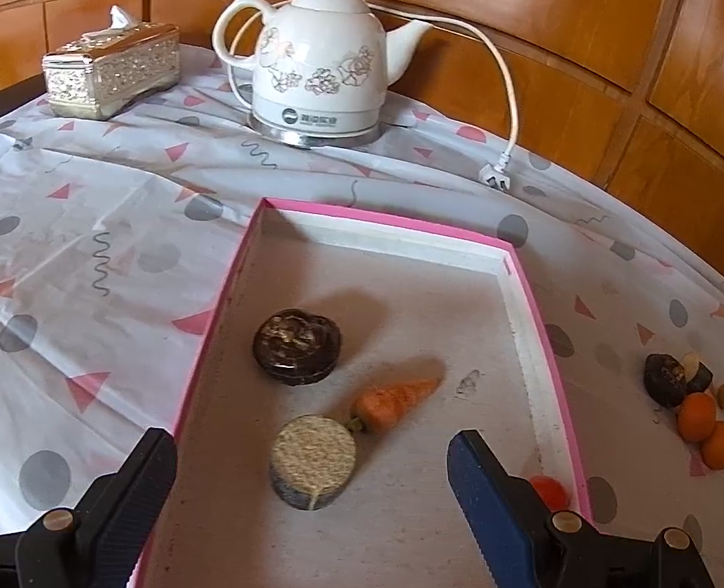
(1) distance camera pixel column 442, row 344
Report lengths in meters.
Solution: about 0.249 meters
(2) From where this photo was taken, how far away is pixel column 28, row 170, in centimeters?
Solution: about 31.5 centimeters
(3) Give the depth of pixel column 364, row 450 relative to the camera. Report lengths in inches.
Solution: about 7.5 inches
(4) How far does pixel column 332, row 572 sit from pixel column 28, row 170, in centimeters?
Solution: about 44.0 centimeters
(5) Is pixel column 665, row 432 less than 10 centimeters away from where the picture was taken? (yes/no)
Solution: no
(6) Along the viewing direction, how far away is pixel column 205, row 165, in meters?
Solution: about 0.350 meters
